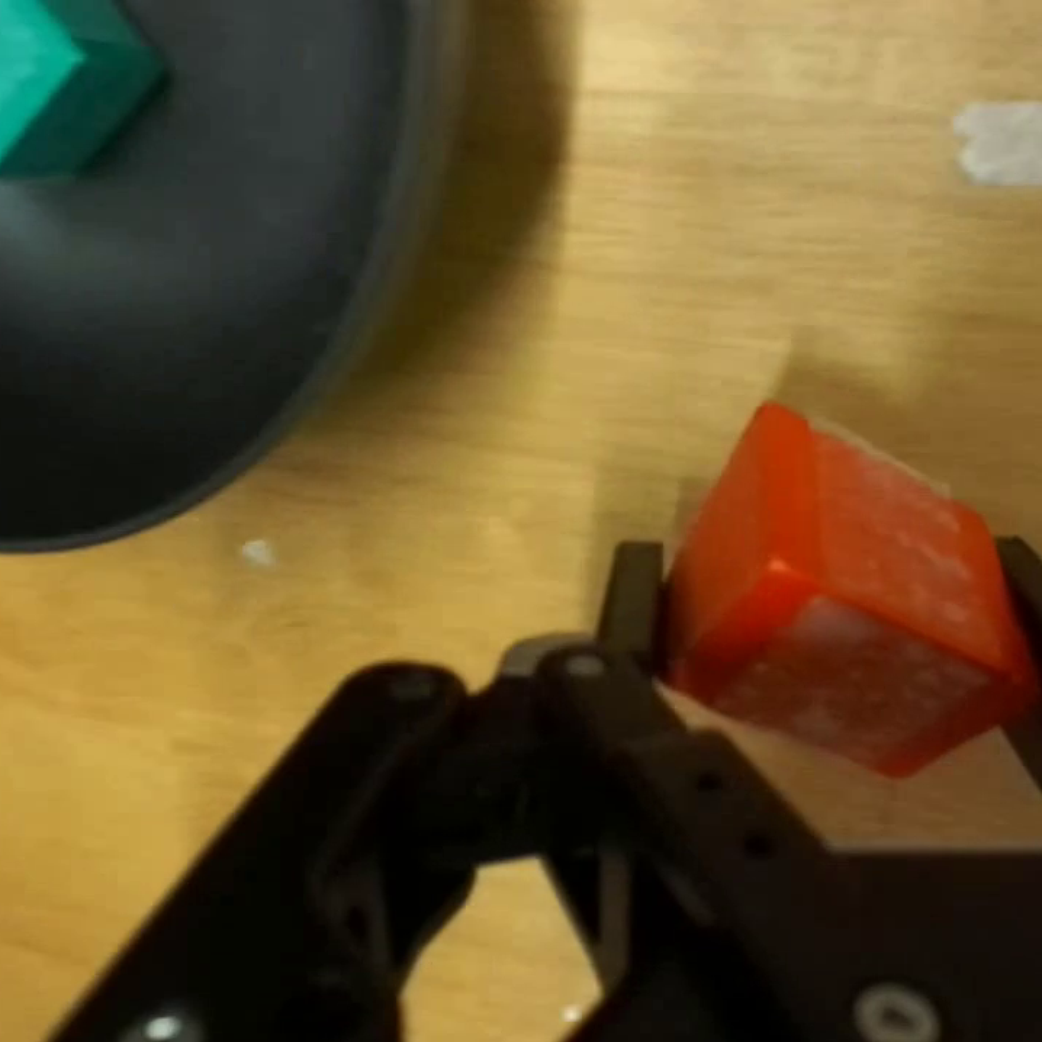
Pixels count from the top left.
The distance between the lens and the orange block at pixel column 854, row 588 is 13 cm.
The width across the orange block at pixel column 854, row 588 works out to 5 cm.
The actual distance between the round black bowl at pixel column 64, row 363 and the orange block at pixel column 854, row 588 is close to 16 cm.
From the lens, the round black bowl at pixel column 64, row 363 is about 21 cm away.
